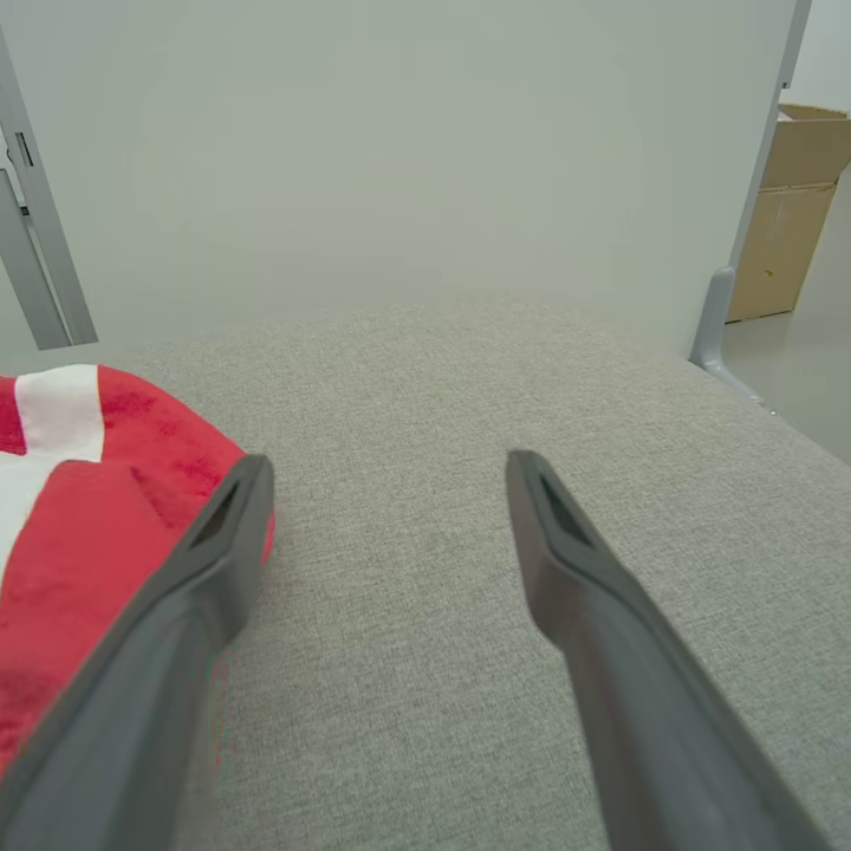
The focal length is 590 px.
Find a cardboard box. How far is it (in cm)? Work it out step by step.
Location: (817, 140)
Edges: (773, 313), (827, 110)
Span in the image = sqrt((827 - 773)^2 + (313 - 110)^2) = 210 px
Actual span ≈ 45.7 cm
Depth = focal length * actual span / span in the image = 590 * 45.7 / 210 = 128.4 cm
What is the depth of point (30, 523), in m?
0.169
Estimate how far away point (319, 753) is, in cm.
19.4
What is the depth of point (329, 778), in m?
0.188
